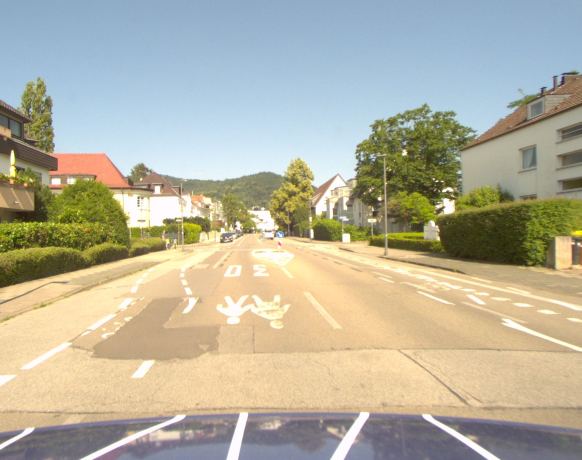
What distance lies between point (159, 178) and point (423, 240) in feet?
191

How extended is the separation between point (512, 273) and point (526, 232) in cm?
350

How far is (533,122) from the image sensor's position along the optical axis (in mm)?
23046

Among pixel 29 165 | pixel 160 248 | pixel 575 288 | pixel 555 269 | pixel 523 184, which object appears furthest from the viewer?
pixel 160 248

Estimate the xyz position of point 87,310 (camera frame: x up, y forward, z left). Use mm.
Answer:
(-1772, 7341, 4551)

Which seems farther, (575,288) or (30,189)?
(30,189)

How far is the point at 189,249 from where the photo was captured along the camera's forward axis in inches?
1292

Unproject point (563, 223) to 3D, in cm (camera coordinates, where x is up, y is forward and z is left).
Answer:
(22, 1447, -968)

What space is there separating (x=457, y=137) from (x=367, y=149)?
9664mm

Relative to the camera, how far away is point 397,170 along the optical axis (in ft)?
131

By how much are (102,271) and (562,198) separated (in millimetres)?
17880

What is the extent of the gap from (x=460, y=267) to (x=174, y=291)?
10039 millimetres

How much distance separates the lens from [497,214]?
1578 cm

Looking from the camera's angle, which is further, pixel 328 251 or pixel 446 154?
pixel 446 154

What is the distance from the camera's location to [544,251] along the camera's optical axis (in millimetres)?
14423

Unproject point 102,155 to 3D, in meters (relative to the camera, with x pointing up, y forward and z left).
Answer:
(10.18, 45.89, 26.02)

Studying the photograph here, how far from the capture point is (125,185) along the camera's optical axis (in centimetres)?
4257

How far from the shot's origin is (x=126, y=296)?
29.0 feet

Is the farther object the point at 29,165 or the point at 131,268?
the point at 29,165

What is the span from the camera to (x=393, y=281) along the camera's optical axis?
389 inches

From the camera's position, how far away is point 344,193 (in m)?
54.0

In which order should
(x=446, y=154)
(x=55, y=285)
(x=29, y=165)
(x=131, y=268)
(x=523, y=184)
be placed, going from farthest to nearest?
(x=446, y=154)
(x=523, y=184)
(x=29, y=165)
(x=131, y=268)
(x=55, y=285)

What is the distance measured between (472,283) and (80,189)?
1891cm
